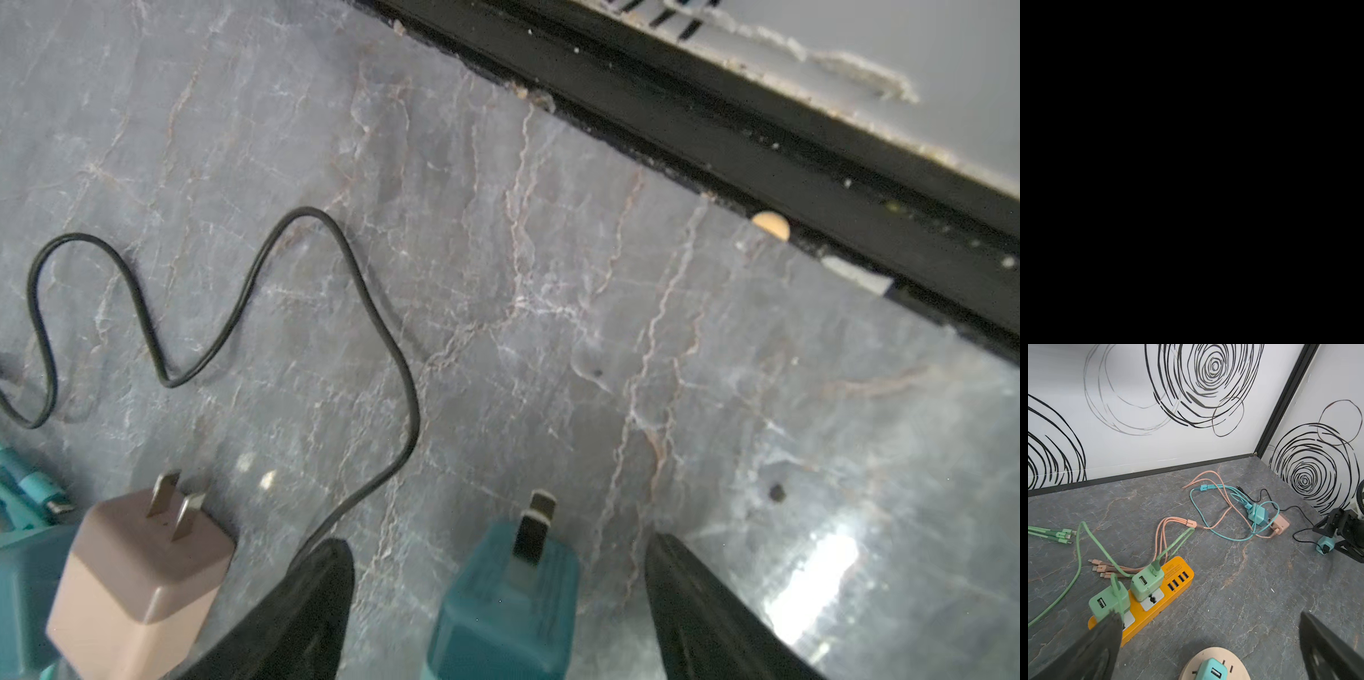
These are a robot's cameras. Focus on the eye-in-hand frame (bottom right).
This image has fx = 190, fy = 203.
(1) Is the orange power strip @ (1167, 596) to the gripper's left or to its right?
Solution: Left.
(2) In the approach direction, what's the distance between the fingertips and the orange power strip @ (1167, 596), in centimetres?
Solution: ~15.1 cm.
